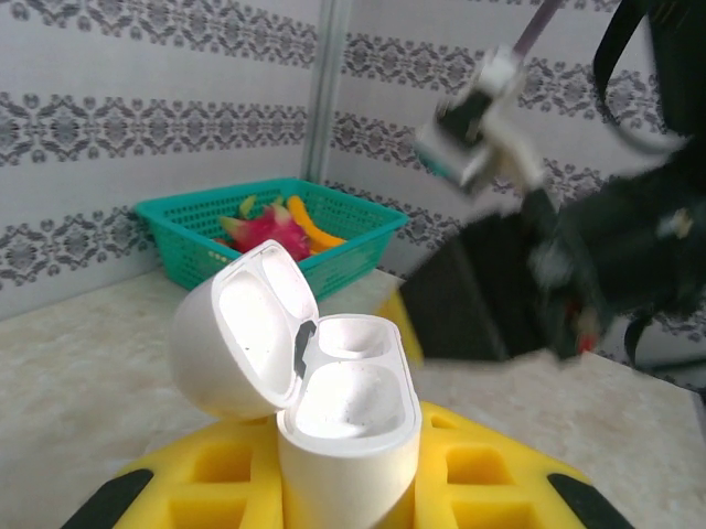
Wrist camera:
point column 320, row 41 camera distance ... 76.5 cm
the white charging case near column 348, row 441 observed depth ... 5.8 cm
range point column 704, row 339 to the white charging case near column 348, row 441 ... 76.0 cm
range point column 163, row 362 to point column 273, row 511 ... 44.5 cm
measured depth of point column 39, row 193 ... 46.4 cm
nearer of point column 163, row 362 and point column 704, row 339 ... point column 163, row 362
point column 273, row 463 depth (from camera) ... 6.4 cm
